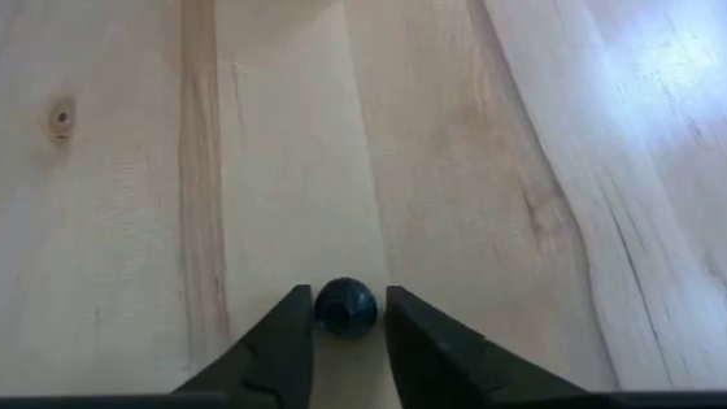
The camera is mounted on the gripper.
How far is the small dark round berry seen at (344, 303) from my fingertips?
around 7 mm
